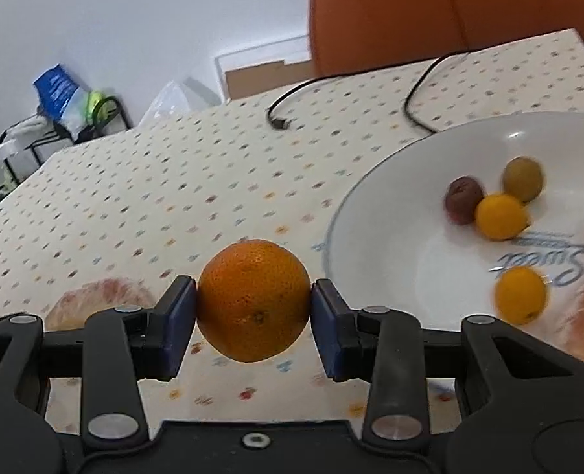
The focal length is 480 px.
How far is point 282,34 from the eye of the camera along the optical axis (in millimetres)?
1651

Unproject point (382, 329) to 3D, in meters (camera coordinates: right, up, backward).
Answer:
(0.018, -0.019, -0.094)

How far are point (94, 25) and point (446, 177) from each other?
188.3 centimetres

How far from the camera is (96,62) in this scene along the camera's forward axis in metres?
1.82

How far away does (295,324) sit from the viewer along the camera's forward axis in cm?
13.3

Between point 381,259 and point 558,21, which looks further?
point 558,21

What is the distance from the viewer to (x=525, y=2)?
0.58 m

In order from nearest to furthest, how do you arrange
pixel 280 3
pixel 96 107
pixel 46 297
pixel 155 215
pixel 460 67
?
1. pixel 46 297
2. pixel 155 215
3. pixel 460 67
4. pixel 280 3
5. pixel 96 107

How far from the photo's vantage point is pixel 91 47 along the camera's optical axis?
177.8 centimetres

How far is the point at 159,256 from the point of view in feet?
1.10

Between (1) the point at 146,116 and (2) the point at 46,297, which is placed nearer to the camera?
(2) the point at 46,297

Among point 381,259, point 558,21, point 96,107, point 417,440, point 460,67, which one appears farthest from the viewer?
point 96,107

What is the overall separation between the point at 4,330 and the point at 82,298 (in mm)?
219

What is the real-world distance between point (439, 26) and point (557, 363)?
642 mm

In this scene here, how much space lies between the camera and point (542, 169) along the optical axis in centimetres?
25.1

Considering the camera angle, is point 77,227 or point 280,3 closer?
point 77,227

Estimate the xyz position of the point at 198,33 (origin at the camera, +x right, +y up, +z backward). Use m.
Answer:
(-0.352, 0.766, -1.691)

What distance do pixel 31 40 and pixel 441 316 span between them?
217.0 cm

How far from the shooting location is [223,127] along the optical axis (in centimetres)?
50.3

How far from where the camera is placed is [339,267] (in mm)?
219

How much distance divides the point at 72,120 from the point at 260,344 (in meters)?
1.92

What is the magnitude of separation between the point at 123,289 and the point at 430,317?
0.17m

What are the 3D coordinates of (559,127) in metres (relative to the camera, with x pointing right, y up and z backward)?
(0.166, 0.061, -0.260)
